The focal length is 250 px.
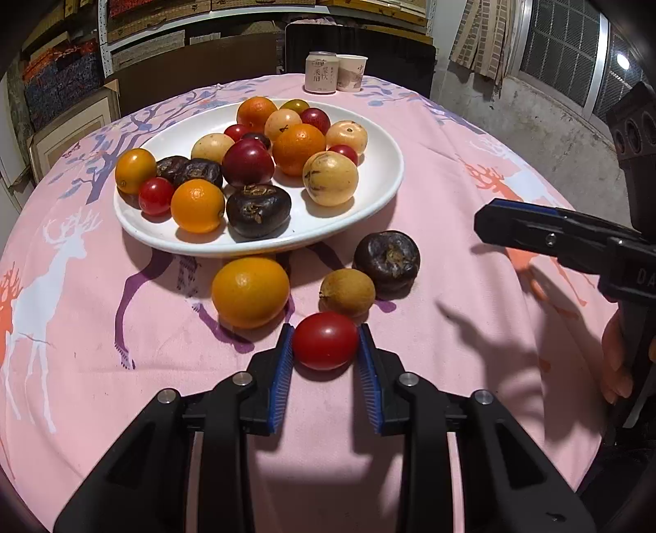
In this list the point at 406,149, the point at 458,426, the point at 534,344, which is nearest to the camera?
the point at 458,426

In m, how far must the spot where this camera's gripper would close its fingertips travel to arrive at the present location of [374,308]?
0.035

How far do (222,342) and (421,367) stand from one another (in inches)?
4.25

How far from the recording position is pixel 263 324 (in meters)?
0.132

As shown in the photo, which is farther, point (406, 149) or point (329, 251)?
point (406, 149)

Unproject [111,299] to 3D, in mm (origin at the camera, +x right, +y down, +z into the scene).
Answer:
(-148, 20, 127)

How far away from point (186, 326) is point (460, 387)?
0.520 ft

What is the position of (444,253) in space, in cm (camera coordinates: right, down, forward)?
(8.8, -1.2, 17.1)

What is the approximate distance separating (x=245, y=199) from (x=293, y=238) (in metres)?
0.048

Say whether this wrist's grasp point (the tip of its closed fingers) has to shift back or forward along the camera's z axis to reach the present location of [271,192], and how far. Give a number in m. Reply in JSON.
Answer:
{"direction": "forward", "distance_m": 0.023}

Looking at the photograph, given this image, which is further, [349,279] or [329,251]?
[329,251]

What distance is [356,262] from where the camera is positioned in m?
0.146

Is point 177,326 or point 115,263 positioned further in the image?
point 115,263

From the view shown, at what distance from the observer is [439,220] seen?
0.192 meters

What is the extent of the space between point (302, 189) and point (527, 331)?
19.8 centimetres

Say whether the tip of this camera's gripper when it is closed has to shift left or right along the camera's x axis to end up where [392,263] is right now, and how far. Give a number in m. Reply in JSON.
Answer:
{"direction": "right", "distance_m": 0.039}

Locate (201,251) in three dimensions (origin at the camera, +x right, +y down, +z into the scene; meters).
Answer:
(-0.062, -0.010, 0.116)

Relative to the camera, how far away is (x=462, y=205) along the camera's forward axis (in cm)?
20.3

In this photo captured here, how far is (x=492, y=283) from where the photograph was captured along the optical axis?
0.152 metres

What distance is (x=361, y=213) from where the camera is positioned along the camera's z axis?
0.140m

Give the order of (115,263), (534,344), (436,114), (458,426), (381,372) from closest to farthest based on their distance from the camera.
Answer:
(458,426)
(381,372)
(534,344)
(115,263)
(436,114)

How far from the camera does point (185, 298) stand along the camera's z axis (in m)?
0.138

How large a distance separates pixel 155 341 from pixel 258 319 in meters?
0.069

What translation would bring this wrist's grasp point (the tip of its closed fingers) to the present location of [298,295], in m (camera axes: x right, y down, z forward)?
(-0.015, -0.020, 0.015)

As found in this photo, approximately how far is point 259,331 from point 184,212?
0.087m

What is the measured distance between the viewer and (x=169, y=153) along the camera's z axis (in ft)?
0.690

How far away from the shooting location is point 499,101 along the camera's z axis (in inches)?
37.34
